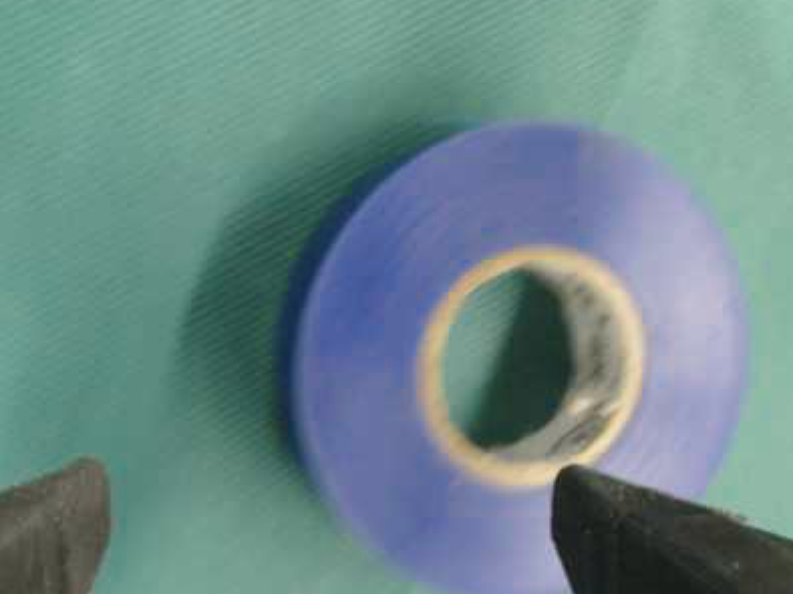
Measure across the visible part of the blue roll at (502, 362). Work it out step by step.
Physical span: about 7.5 cm
Edges: (324, 492), (706, 216)
Span in the image = sqrt((706 - 324)^2 + (492 - 216)^2) = 471 px
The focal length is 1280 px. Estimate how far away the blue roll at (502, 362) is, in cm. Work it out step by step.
Distance from the camera = focal length * physical span / span in the image = 1280 * 7.5 / 471 = 20.4 cm
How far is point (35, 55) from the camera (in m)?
0.191
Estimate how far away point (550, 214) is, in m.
0.195
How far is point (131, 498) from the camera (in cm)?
20.4
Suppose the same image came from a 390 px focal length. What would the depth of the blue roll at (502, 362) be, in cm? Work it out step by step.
Distance from the camera = focal length * physical span / span in the image = 390 * 7.5 / 471 = 6.2 cm
